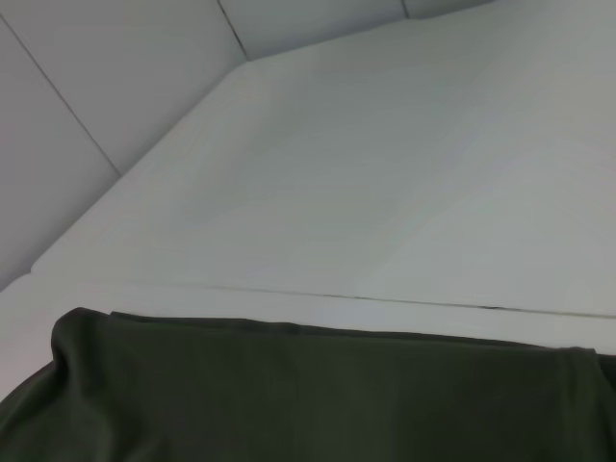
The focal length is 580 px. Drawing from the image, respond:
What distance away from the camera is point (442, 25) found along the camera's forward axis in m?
0.872

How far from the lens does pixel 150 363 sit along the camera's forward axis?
1.770 ft

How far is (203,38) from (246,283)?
27.31 inches

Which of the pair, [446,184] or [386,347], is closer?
[386,347]

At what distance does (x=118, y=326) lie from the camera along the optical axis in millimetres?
605

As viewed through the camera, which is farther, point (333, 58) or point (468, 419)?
point (333, 58)

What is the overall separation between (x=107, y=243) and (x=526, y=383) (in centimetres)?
61.0

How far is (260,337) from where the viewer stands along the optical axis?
1.627 ft

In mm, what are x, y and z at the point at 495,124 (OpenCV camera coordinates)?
(184, -110, 594)

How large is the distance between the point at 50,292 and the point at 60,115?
0.963 ft

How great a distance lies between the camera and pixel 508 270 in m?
0.431

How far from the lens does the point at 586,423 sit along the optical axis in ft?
1.032

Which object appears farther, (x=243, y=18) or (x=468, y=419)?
(x=243, y=18)

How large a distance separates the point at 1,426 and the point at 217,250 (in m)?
0.262

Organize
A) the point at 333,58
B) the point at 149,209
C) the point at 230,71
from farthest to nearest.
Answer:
1. the point at 230,71
2. the point at 333,58
3. the point at 149,209

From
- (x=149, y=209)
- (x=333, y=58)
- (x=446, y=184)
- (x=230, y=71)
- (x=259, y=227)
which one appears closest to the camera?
(x=446, y=184)

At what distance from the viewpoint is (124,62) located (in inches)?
38.58

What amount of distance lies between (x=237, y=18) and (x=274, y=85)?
20.8cm

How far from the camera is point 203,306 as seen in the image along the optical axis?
57.3 centimetres

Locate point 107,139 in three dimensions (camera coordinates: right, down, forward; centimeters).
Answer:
(-33.9, -15.4, 96.5)

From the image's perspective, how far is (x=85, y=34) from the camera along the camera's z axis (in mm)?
921

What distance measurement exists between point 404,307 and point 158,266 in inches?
13.48

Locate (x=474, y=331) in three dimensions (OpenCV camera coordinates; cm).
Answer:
(11.0, 6.8, 40.1)
